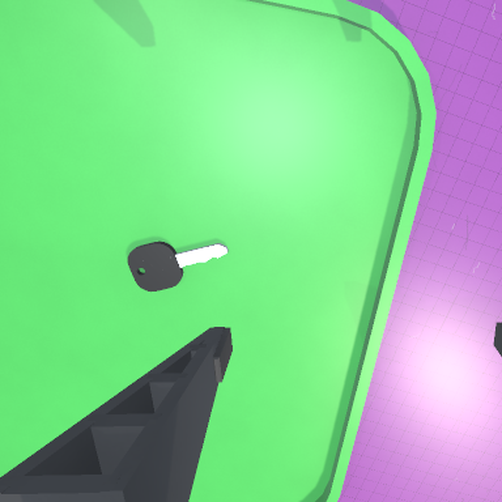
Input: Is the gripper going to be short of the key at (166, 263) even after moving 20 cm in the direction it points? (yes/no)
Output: No.
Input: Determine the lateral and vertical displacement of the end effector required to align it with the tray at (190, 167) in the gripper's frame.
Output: 6.9 cm left; 2.9 cm up.
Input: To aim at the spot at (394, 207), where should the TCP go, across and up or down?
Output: 2.2 cm right; 1.1 cm up.
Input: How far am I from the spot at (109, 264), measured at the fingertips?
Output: Around 14.9 cm.
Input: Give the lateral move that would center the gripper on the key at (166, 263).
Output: 8.4 cm left.
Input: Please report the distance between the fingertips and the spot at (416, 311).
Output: Around 11.5 cm.
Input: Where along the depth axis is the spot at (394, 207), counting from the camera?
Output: Around 20.7 cm.
